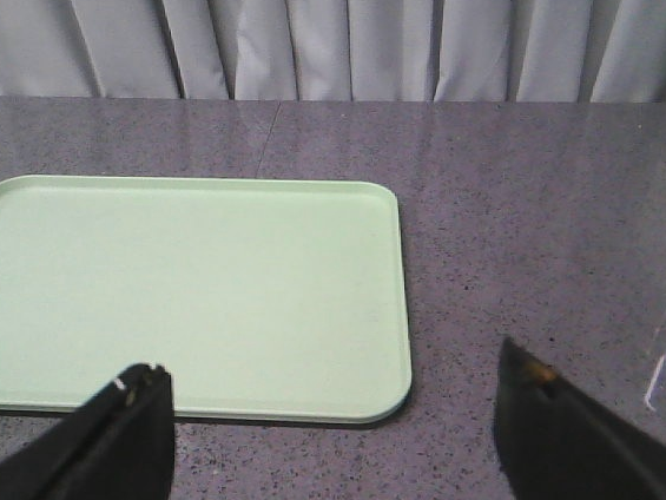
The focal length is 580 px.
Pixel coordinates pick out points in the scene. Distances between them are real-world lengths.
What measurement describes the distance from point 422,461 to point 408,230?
22.3 cm

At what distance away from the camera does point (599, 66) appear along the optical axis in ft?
2.322

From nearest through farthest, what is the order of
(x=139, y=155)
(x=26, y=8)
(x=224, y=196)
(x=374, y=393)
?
(x=374, y=393)
(x=224, y=196)
(x=139, y=155)
(x=26, y=8)

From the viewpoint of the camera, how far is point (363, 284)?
1.439ft

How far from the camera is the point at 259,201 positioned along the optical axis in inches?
20.90

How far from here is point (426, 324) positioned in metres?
0.408

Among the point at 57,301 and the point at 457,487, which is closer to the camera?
the point at 457,487

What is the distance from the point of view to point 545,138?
64.5cm

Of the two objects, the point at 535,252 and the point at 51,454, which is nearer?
the point at 51,454

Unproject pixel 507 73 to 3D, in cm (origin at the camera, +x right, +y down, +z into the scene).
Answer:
(21.3, -21.6, 71.8)

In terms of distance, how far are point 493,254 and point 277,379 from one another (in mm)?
213

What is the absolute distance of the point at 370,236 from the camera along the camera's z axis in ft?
1.603

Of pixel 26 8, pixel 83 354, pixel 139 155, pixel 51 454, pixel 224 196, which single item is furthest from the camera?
pixel 26 8

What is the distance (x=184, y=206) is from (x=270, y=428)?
249 mm

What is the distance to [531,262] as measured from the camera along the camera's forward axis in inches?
18.37

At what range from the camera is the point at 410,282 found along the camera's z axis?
44.6 cm

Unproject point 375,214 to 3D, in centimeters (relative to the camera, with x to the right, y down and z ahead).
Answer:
(3.8, -3.2, 51.7)

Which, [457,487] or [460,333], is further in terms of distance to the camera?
[460,333]

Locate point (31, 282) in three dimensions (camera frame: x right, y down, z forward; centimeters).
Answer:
(-23.0, 2.5, 44.0)

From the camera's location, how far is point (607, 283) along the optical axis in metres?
0.444

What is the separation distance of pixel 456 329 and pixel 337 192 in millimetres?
193

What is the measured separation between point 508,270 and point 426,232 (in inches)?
3.01

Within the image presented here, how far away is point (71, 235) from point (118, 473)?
0.443 metres
